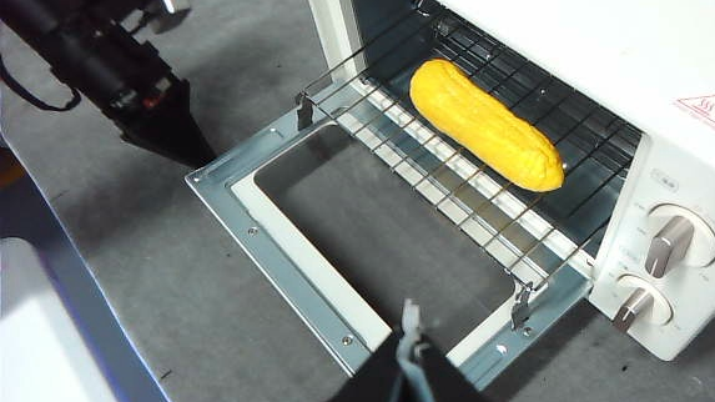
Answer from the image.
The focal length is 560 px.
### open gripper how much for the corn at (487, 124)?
about 0.04m

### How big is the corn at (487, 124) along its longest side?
about 0.13m

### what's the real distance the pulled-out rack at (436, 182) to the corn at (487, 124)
about 0.09m

